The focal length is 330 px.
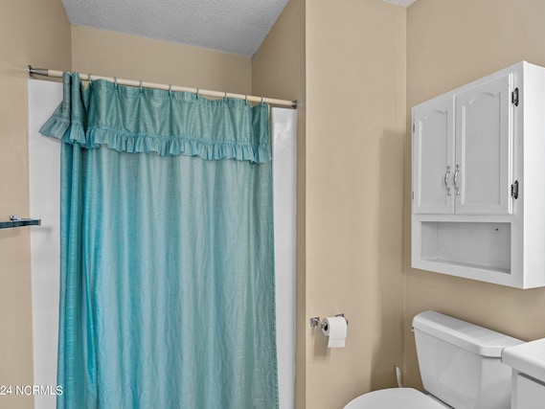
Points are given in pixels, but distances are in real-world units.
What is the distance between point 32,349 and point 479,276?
1.78m

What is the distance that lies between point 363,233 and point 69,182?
4.56ft

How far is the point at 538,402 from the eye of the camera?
0.76 m

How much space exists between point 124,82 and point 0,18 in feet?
1.53

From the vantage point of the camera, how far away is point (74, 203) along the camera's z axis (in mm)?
1387

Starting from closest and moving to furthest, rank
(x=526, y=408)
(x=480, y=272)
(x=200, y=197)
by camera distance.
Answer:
(x=526, y=408), (x=480, y=272), (x=200, y=197)

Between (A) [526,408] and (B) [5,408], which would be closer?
(A) [526,408]

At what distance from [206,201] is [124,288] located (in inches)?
20.6

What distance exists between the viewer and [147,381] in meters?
1.47

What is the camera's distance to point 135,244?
150 centimetres

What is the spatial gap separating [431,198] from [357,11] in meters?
1.08

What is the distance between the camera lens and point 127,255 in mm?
1478

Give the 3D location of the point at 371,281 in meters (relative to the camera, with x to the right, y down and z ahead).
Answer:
(0.53, 0.41, 1.75)

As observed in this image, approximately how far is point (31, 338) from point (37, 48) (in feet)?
3.90

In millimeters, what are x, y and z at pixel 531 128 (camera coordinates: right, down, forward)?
(899, -263, 1114)

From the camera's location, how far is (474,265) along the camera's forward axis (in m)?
1.37

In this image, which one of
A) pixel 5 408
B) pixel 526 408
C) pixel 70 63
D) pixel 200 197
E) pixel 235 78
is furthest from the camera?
pixel 235 78

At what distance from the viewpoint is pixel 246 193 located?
1.65 m

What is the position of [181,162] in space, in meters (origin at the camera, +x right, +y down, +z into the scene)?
(-0.42, -0.20, 1.55)

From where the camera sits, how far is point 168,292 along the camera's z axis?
154 centimetres

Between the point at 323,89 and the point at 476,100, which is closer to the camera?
the point at 476,100

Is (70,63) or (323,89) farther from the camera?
(70,63)

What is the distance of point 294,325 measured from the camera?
1707 millimetres
